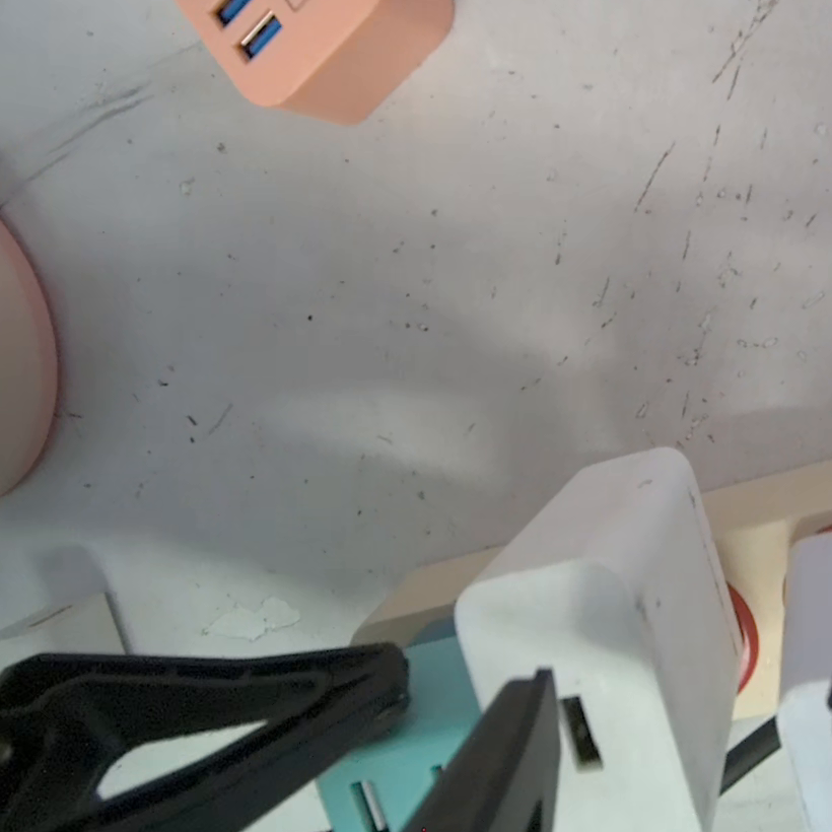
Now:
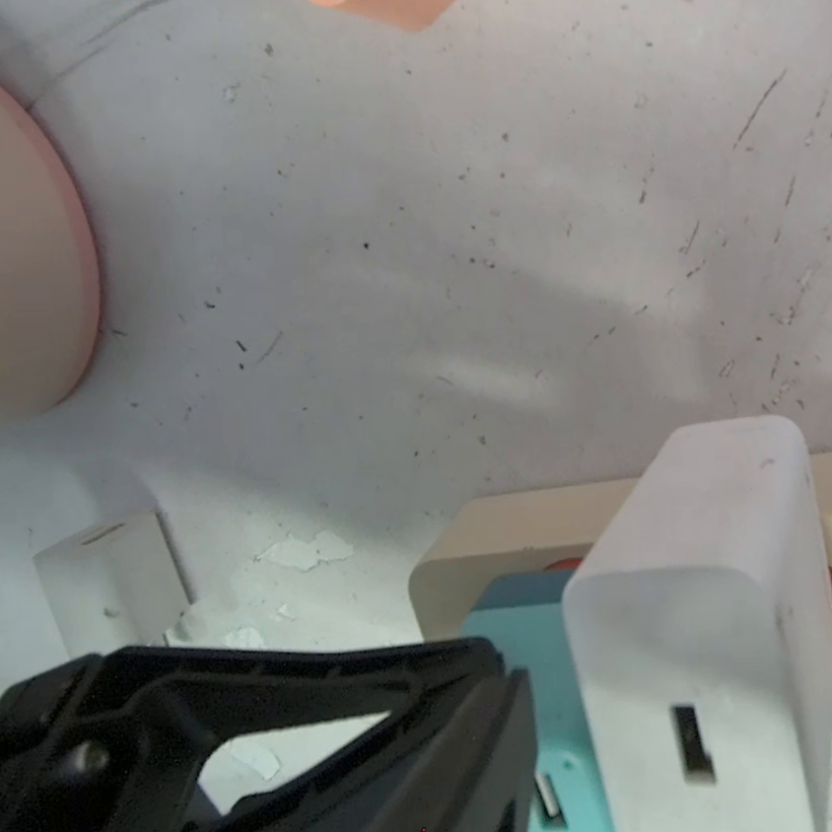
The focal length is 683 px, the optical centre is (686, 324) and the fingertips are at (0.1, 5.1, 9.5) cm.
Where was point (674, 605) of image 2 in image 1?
[549, 602]
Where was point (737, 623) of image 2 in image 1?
[604, 612]
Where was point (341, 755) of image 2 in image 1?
[243, 742]
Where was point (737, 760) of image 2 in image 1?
[618, 742]
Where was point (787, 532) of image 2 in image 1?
[660, 537]
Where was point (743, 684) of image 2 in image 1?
[615, 668]
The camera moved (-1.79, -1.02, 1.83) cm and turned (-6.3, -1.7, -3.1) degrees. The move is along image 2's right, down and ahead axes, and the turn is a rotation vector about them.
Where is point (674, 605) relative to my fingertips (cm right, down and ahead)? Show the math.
In image 1: (549, 602)
Lens distortion: small
With the camera's turn undone = (549, 602) rotated by (6.3, 1.7, 3.1) degrees = (562, 510)
Shift in x = 562 - 674 = -112 px
Pixels from centre = 562 - 686 = -124 px
Depth = (focal length × move right - pixels from centre × move ahead) / shift = (683 × (-1.79) - (-124) × 1.83) / (-112) = (-1222.57 - (-226.92)) / (-112) = -995.65 / (-112) = 8.9 cm
Right of the camera ≈ -0.2 cm
Down from the camera ≈ 3.4 cm
From the fingertips = (right, down, depth) - fingertips = (-0.2, 3.4, 8.9) - (0.1, 5.1, 9.5) = (-0.3, -1.7, -0.6) cm
Between the fingers? maybe
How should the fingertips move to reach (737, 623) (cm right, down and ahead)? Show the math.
In image 1: (604, 612)
Lens distortion: small
With the camera's turn undone = (604, 612) rotated by (6.3, 1.7, 3.1) degrees = (614, 522)
Shift in x = 614 - 737 = -123 px
Pixels from centre = 614 - 686 = -72 px
Depth = (focal length × move right - pixels from centre × move ahead) / shift = (683 × (-1.79) - (-72) × 1.83) / (-123) = (-1222.57 - (-131.76)) / (-123) = -1090.81 / (-123) = 8.9 cm
Right of the camera ≈ 0.7 cm
Down from the camera ≈ 3.6 cm
From the fingertips = (right, down, depth) - fingertips = (0.7, 3.6, 8.9) - (0.1, 5.1, 9.5) = (0.6, -1.5, -0.6) cm
Between the fingers? maybe
